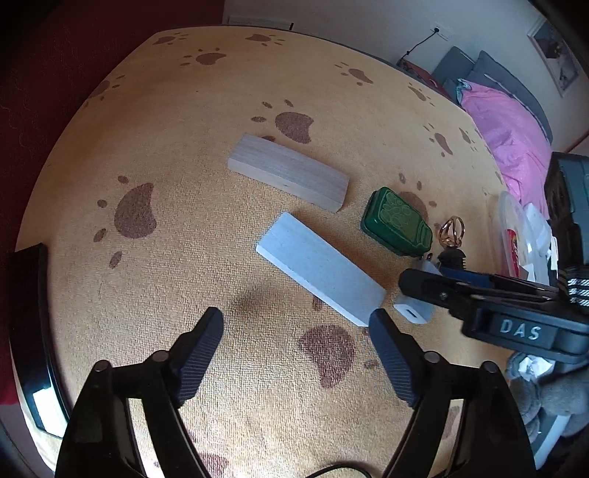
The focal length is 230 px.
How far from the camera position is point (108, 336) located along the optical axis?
0.341 feet

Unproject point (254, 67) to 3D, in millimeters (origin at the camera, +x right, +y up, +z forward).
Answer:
(-51, 224, 210)

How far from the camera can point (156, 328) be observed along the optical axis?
0.383ft

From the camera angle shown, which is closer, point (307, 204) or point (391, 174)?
point (307, 204)

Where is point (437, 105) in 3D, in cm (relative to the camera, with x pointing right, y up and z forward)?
(28.9, 29.4, 32.5)

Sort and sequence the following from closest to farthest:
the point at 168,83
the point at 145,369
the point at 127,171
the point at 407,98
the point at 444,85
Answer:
the point at 145,369 → the point at 127,171 → the point at 168,83 → the point at 407,98 → the point at 444,85

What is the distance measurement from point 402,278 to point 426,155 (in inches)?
7.70

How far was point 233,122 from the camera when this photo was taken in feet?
0.576

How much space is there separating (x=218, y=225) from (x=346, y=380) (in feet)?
0.460

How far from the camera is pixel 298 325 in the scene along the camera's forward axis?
14.2cm

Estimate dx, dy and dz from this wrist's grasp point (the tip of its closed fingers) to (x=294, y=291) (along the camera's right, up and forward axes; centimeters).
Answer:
(0.0, 0.7, 1.7)

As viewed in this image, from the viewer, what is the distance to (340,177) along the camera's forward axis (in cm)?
16.7

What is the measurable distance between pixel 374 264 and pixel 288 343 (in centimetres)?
8.8

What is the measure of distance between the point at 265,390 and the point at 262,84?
0.284 meters

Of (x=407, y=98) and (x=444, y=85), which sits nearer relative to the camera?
(x=407, y=98)

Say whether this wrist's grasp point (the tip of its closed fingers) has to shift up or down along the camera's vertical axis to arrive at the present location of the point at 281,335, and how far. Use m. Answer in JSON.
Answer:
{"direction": "down", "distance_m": 0.020}

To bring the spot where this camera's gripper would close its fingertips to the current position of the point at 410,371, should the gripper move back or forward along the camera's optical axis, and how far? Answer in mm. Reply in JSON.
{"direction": "back", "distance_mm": 66}

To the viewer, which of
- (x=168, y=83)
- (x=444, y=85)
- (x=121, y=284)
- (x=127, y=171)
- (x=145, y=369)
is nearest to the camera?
(x=145, y=369)

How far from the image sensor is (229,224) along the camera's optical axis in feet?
0.489

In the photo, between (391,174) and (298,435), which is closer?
(298,435)

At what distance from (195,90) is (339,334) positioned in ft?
0.868

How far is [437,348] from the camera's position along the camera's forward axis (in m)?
0.165

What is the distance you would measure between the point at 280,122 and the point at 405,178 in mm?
139

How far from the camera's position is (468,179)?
10.38 inches

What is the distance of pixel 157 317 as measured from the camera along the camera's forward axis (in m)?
0.119

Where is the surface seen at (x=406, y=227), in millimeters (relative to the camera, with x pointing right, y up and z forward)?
(89, 18, 167)

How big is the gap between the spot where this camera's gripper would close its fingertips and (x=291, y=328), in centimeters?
1.9
